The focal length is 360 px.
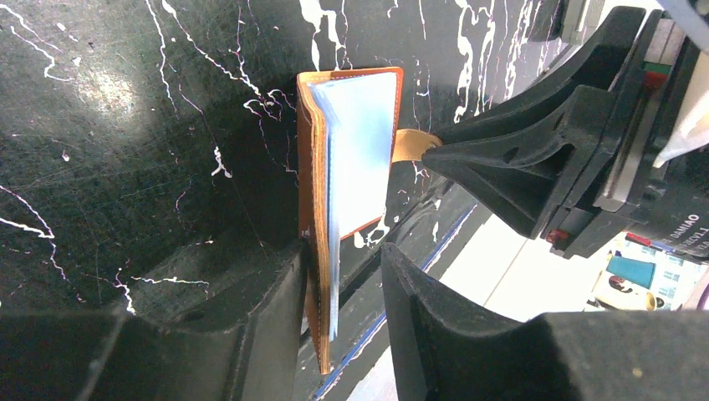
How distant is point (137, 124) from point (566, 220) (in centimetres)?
18.2

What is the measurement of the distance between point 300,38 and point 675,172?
155 mm

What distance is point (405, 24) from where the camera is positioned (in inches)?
8.46

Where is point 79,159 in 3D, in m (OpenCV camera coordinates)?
(-0.086, -0.014, 0.114)

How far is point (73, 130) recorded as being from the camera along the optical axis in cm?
11.0

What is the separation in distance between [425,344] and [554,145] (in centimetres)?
10.5

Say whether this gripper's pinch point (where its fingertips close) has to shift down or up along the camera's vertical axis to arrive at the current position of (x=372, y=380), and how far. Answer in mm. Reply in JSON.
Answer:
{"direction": "down", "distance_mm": 168}

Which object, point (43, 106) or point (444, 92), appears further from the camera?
point (444, 92)

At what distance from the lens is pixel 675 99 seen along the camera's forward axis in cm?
11.6

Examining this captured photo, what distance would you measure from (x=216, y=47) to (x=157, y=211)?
6.7cm

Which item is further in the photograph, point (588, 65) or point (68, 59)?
point (588, 65)

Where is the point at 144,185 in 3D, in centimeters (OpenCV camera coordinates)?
(-7.5, -0.7, 13.3)

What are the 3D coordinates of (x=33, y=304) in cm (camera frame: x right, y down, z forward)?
(-10.5, 3.4, 11.9)

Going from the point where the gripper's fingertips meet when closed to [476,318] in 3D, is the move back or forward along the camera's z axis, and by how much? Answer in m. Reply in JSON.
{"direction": "back", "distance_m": 0.080}

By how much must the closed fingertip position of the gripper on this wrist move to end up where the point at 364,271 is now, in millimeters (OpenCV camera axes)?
(16, 36, 140)

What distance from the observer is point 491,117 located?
19.1 cm

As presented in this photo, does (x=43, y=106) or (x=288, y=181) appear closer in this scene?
(x=43, y=106)

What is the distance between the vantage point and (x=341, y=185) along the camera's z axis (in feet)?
0.670

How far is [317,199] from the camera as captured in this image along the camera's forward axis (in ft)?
0.402

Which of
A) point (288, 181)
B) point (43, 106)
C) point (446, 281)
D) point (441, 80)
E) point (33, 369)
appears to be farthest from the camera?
point (446, 281)

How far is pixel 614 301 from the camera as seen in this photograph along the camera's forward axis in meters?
2.485

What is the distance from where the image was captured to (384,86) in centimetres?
19.9

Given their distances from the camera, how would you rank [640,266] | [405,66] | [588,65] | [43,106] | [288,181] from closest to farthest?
1. [43,106]
2. [588,65]
3. [288,181]
4. [405,66]
5. [640,266]

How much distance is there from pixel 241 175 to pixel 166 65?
2.18 inches

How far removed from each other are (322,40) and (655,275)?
10.796 feet

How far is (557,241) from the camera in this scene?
0.184 metres

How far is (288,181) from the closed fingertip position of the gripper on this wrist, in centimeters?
5.6
